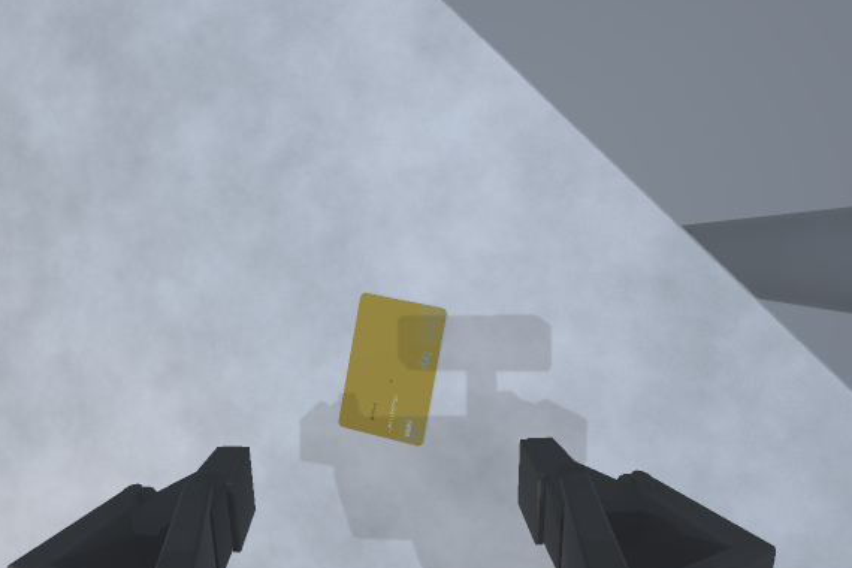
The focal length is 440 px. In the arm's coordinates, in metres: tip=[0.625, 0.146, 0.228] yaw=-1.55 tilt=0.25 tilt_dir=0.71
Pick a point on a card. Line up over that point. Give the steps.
Card: pixel (392, 368)
Where the gripper would land: (419, 357)
Gap right in the image ≈ -0.016 m
Gap up in the image ≈ -0.007 m
Image right, in the arm's axes = (cos(yaw), sin(yaw)) = (cos(-1.55), sin(-1.55)) = (0.021, -1.000)
Image up, in the arm's axes = (-sin(yaw), cos(yaw)) = (1.000, 0.021)
Move = gap right × image right + gap up × image up = -0.016 × (0.021, -1.000) + (-0.007) × (1.000, 0.021) = (-0.007, 0.016) m
Target = tip + move = (0.625, 0.146) + (-0.007, 0.016) = (0.618, 0.162) m
Length of the move = √((-0.007)² + 0.016²) = 0.017 m
Lined up before moving (within 0.02 m)? 0.017 < 0.02, so yes
